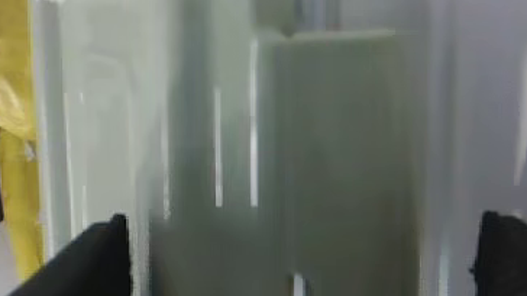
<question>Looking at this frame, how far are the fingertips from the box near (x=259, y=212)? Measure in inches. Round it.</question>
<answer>1 inch</answer>
